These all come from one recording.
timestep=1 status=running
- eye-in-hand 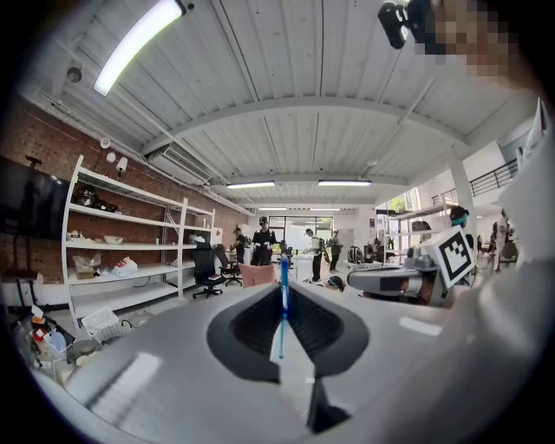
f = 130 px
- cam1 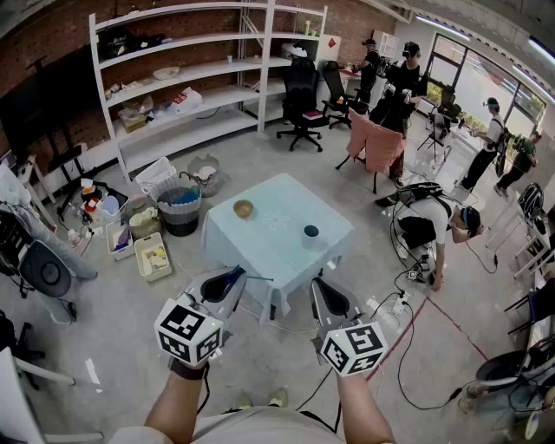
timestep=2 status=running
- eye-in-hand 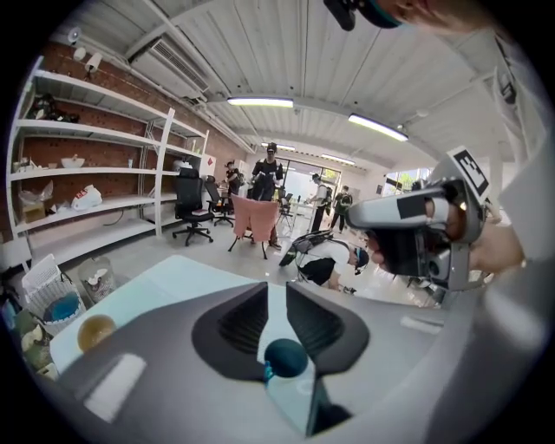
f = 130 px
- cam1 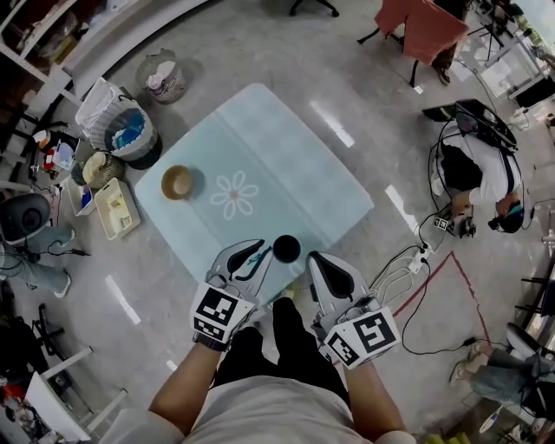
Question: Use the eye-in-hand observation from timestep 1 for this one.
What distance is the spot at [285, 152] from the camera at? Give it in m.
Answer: 2.29 m

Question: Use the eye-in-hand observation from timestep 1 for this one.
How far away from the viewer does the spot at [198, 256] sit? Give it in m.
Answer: 2.39 m

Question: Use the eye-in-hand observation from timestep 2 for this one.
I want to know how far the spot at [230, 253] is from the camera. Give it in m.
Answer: 1.84 m

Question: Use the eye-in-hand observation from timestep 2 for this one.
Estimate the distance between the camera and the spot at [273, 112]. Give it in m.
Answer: 2.64 m

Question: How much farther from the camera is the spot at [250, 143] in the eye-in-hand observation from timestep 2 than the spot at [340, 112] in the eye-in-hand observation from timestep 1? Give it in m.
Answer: 3.39 m

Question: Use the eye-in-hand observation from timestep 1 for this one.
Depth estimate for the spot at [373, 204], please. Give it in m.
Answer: 4.22 m

